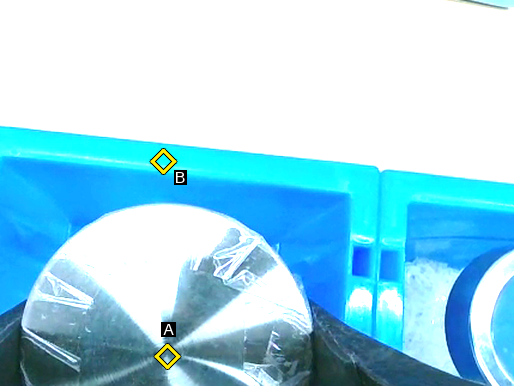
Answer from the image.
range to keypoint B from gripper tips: 5.4 centimeters
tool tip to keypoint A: 3.8 centimeters
